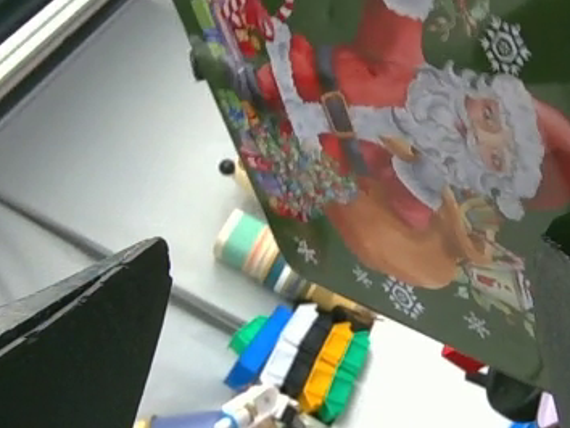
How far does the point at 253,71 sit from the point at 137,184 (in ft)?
8.640

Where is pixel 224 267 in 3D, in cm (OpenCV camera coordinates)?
(-24.1, 21.8, 268.0)

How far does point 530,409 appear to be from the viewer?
1.112 meters

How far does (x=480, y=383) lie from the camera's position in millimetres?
1243

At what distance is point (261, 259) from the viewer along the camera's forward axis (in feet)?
8.508

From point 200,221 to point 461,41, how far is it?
2636 mm

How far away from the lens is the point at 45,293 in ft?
0.375

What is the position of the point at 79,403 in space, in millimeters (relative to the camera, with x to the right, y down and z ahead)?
(-34, 31, 112)

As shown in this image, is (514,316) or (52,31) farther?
(52,31)

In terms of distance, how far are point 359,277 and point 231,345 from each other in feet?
7.573

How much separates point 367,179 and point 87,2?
0.754 meters

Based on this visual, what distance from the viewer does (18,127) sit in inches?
110.79

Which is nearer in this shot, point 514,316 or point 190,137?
point 514,316

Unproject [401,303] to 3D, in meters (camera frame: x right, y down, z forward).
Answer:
(0.039, 0.029, 0.207)

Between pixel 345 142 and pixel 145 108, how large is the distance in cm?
279.6

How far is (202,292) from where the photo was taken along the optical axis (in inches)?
104.25

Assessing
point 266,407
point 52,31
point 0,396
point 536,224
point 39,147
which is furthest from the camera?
point 39,147

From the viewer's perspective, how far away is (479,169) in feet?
0.457

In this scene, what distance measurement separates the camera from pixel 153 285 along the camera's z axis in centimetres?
14.6

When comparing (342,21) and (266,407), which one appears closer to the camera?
(342,21)

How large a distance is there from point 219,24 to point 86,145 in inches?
107.66

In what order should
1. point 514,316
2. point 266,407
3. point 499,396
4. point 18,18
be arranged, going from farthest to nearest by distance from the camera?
point 18,18 → point 499,396 → point 266,407 → point 514,316

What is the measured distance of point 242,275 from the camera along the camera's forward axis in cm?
267.2
